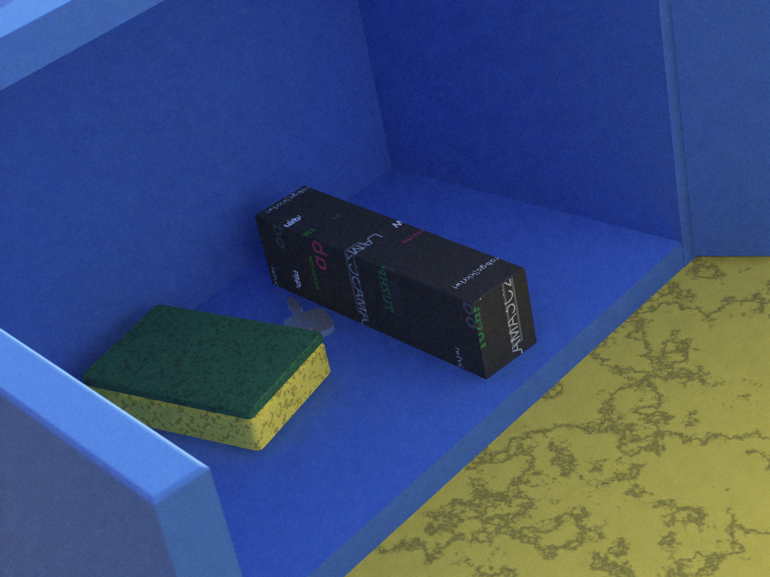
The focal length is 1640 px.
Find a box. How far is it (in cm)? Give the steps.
Position in the image: (399, 280)
Edges: (373, 328), (418, 228)
Size in pixels = sqrt((418 - 373)**2 + (328 - 228)**2) = 110 px
Actual size ~ 6.1 cm
Depth = focal length * actual size / size in pixels = 1640 * 6.1 / 110 = 90.9 cm
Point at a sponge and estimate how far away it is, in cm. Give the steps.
Position in the image: (210, 374)
Edges: (99, 358), (310, 395)
Size in pixels = sqrt((310 - 99)**2 + (395 - 358)**2) = 214 px
Actual size ~ 11.7 cm
Depth = focal length * actual size / size in pixels = 1640 * 11.7 / 214 = 89.7 cm
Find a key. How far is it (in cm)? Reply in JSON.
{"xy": [309, 318], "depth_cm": 91.7}
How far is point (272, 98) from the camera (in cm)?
96.3
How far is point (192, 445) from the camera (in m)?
0.842
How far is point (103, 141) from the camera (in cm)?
87.6
